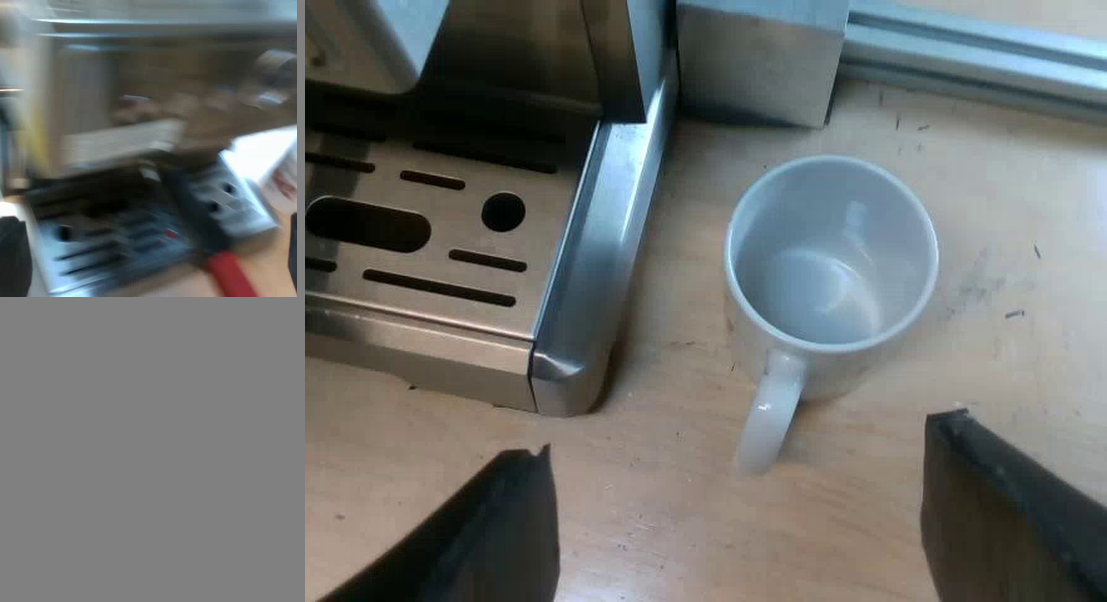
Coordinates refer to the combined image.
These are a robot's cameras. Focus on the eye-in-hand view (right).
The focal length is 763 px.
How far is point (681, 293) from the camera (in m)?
0.38
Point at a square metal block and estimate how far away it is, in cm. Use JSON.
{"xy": [763, 55], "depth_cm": 36.1}
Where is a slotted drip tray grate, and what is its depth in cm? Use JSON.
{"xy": [419, 231], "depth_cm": 33.8}
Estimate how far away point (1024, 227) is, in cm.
39.4
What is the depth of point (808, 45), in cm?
34.9
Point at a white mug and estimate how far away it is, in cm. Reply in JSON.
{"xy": [831, 270], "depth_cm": 37.4}
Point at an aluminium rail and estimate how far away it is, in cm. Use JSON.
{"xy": [981, 51], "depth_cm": 39.3}
